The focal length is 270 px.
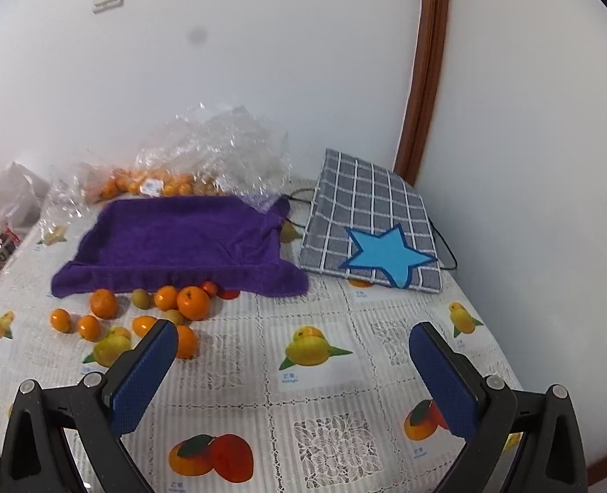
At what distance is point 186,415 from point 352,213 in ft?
1.414

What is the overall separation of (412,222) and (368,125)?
12.52 inches

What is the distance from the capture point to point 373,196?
1.763ft

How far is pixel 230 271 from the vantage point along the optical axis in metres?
0.357

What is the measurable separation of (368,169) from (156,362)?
1.900 ft

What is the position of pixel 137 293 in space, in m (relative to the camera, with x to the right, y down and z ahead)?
(-0.219, 0.063, 0.309)

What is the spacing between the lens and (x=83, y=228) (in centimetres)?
42.6

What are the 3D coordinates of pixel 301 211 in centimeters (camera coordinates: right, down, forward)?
(-0.3, -7.3, 56.3)

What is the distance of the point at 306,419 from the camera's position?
0.788ft

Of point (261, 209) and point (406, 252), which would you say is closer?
point (406, 252)

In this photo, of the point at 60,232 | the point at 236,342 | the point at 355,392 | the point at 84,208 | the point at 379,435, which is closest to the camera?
the point at 379,435

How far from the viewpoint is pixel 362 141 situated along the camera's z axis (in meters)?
0.687

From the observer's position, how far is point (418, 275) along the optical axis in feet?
1.324

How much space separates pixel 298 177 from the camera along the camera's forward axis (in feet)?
2.352

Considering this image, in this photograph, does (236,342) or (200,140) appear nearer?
(236,342)

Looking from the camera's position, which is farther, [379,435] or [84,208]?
[84,208]

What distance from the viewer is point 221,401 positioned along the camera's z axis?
0.791 feet

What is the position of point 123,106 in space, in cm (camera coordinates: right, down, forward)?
(-44.3, -34.8, 50.0)

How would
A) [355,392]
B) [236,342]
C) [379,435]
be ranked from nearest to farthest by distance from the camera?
[379,435] → [355,392] → [236,342]

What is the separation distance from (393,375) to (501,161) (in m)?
0.434

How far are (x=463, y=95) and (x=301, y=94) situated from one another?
389 mm

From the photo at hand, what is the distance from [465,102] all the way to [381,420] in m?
0.625

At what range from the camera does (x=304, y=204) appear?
582mm
